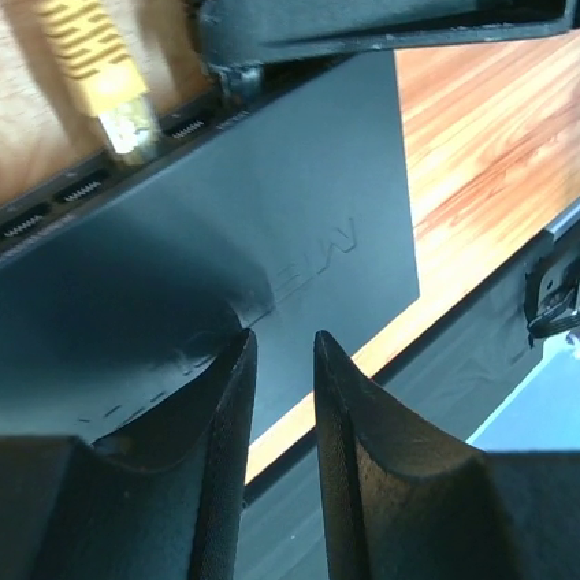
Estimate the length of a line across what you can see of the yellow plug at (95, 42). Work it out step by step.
Physical size ≈ 1.4 cm
Edges: (57, 62), (120, 31)
Size in pixels = √((120 - 57)² + (62 - 31)²) = 70 px
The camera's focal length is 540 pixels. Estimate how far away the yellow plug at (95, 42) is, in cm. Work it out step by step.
Depth = focal length · physical size / size in pixels = 540 · 1.4 / 70 = 10.8 cm
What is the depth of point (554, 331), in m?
0.339
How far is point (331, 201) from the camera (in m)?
0.149
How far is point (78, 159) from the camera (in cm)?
12.5
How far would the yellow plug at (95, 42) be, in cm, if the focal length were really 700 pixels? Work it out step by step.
Depth = focal length · physical size / size in pixels = 700 · 1.4 / 70 = 14.0 cm
